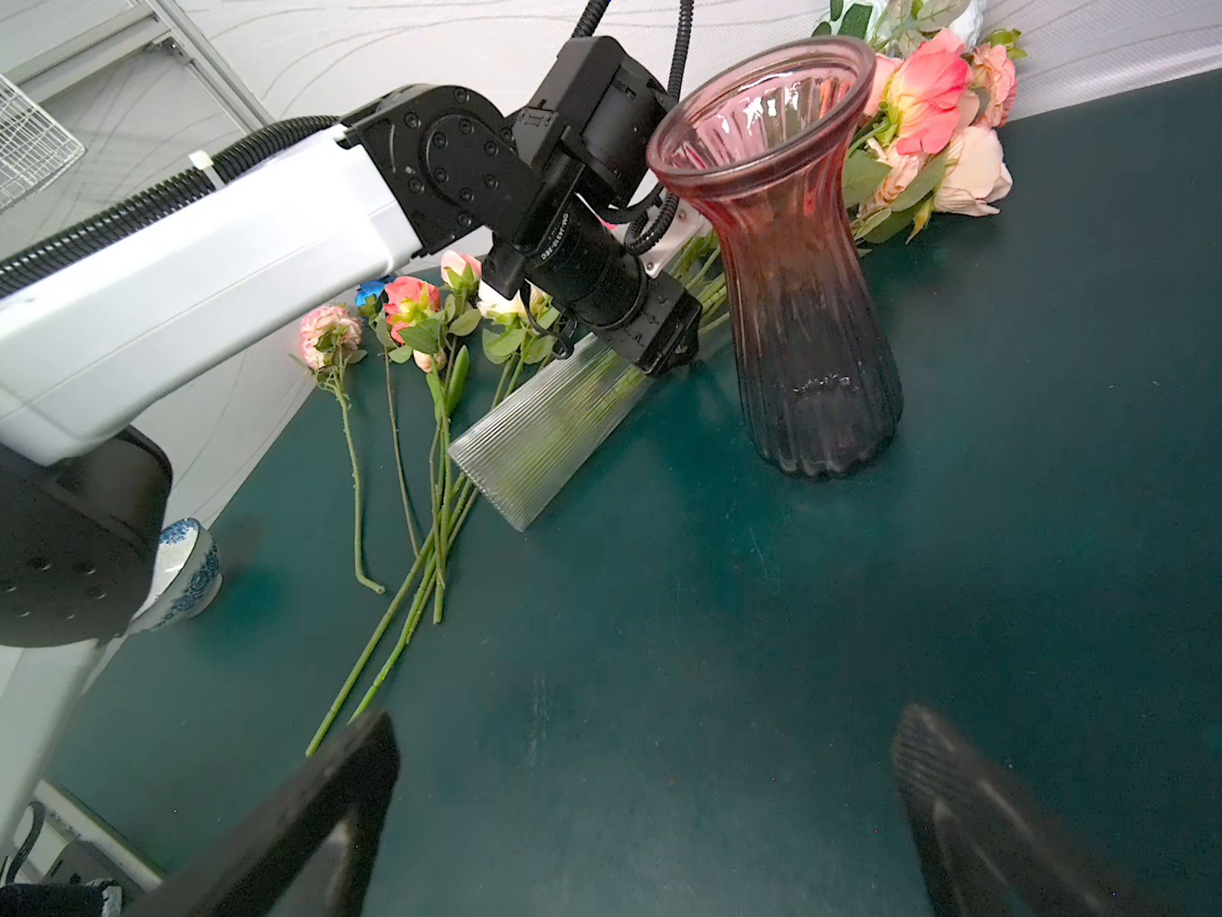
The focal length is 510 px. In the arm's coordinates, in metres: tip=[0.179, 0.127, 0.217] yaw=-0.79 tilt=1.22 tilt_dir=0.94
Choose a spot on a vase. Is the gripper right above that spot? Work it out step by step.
Vase: at (828, 364)
Going straight down, the gripper lands at: (817, 859)
Offset right in the picture: about 0.063 m
Offset up in the picture: about 0.201 m
Picture right, in the arm's axes = (cos(yaw), sin(yaw)) = (cos(-0.79), sin(-0.79)) = (0.704, -0.710)
Picture up, in the arm's axes = (-sin(yaw), cos(yaw)) = (0.710, 0.704)
Move = offset right * picture right + offset up * picture up = 0.063 * (0.704, -0.710) + 0.201 * (0.710, 0.704) = (0.187, 0.097) m
New position = tip + move = (0.179, 0.127) + (0.187, 0.097) = (0.366, 0.224) m
Distance to move = sqrt(0.187^2 + 0.097^2) = 0.211 m
Lined up (within 0.02 m)? 0.211 >= 0.02, so no
